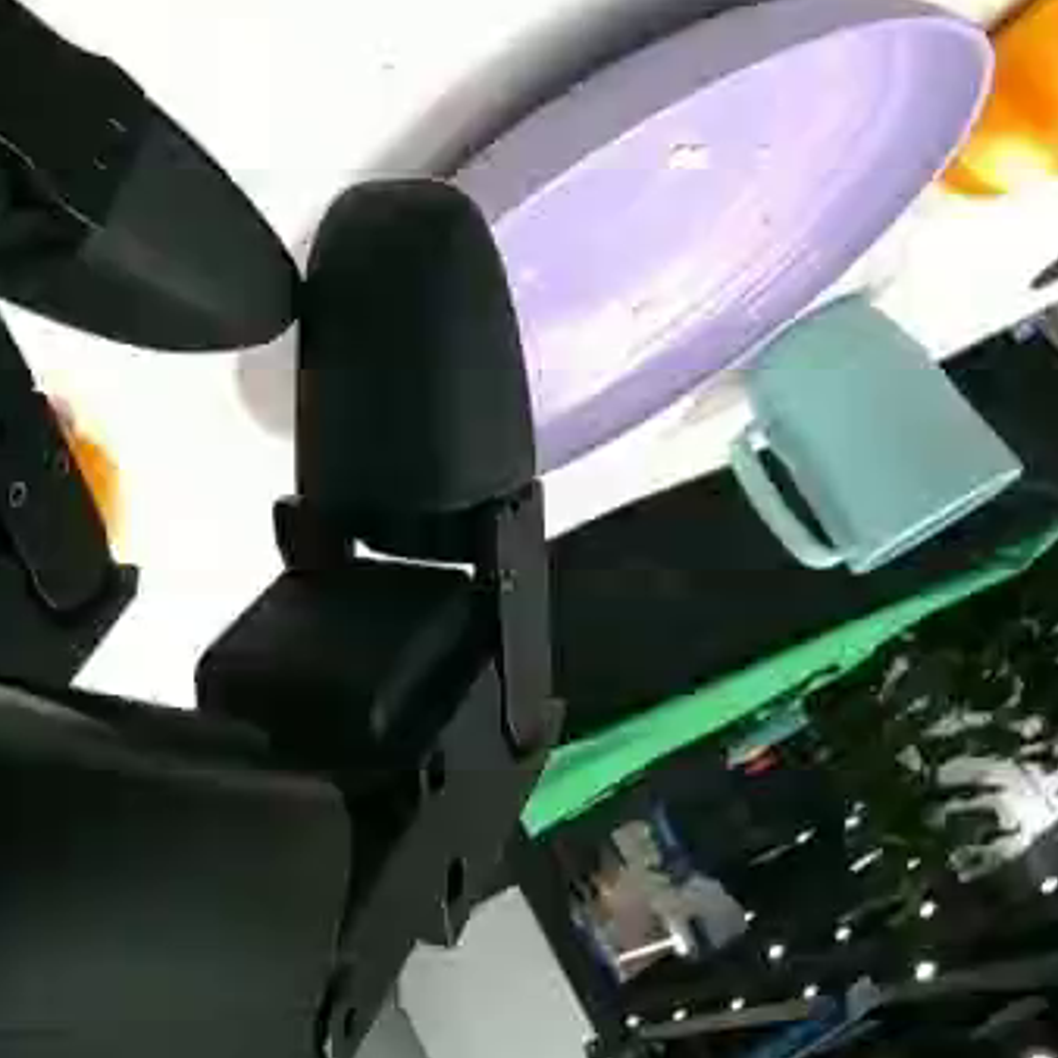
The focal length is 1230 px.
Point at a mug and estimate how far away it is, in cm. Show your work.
Pixel: (881, 439)
Edges: (764, 518), (940, 371)
Size in the image = sqrt((940 - 764)^2 + (518 - 371)^2) = 229 px
True size ≈ 9.1 cm
Distance = focal length * true size / size in the image = 1230 * 9.1 / 229 = 48.9 cm
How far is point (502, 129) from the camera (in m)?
0.255
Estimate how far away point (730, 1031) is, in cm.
445.3
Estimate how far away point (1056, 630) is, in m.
3.763
